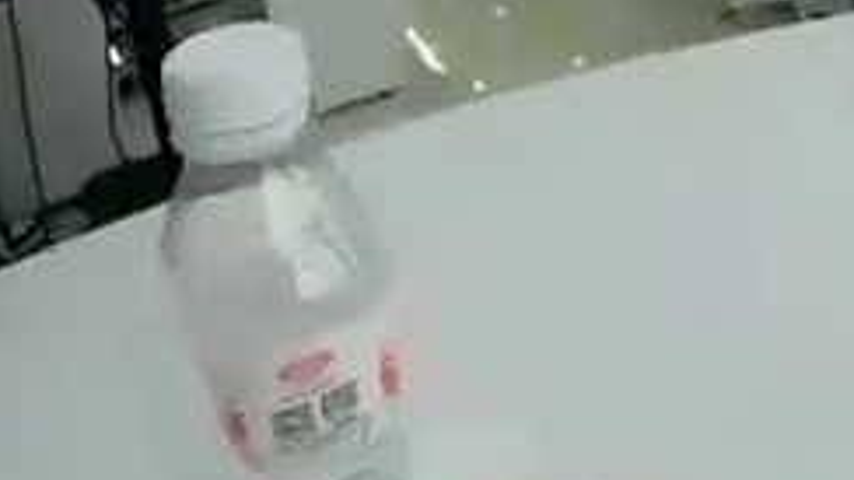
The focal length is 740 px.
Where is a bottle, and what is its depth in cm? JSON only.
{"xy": [274, 254], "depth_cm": 16.1}
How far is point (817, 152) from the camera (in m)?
0.46
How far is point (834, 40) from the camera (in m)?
0.62
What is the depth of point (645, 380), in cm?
31.1
